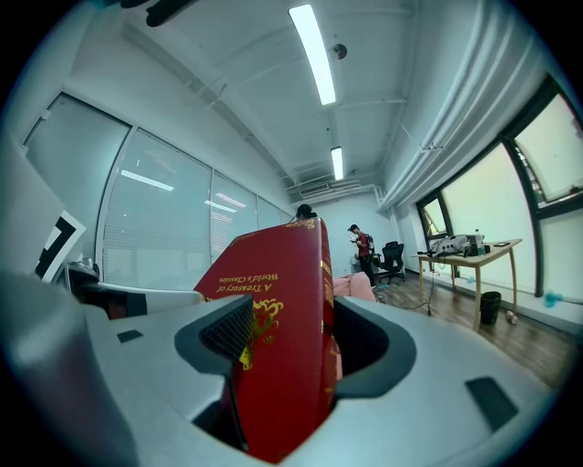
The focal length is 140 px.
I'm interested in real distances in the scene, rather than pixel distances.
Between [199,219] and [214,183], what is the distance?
594 millimetres

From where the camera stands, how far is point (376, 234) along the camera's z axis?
360.8cm

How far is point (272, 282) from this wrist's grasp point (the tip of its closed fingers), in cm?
1.5

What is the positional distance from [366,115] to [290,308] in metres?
3.094

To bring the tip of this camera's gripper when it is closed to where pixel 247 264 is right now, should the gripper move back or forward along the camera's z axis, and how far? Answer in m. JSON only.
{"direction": "forward", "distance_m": 0.029}

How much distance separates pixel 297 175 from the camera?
12.438 ft

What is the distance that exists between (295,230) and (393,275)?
405.8 cm

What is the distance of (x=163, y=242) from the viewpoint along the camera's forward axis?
1.005 meters

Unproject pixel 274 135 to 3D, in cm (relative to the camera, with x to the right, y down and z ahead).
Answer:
(-33.9, -191.0, 241.5)

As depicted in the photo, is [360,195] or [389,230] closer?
[389,230]

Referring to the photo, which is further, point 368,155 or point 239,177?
point 368,155

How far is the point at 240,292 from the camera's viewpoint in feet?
0.377

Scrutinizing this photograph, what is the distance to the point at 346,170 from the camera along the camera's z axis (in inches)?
134.17

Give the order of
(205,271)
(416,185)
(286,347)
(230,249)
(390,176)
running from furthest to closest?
(390,176)
(416,185)
(205,271)
(230,249)
(286,347)

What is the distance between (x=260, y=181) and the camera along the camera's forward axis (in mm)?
2909

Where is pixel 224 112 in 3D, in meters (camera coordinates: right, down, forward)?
(-1.169, -2.067, 1.815)

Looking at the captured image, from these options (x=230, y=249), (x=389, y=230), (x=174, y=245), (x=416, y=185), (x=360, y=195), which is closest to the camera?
(x=230, y=249)

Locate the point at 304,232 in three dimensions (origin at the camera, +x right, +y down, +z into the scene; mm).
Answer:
(14, 1, 142)

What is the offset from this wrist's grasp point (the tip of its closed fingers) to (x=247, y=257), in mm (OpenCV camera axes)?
(-41, -24, 37)

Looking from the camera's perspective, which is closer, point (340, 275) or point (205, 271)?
point (205, 271)

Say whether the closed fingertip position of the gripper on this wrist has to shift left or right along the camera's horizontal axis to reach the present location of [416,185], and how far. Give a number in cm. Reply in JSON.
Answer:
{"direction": "right", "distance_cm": 244.9}

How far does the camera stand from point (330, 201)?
4.323 metres

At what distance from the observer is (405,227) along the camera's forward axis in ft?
9.683

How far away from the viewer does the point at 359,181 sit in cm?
371.3

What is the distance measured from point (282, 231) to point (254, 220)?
241.8 centimetres

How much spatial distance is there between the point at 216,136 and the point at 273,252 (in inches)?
100.83

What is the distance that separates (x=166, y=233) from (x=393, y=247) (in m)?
3.774
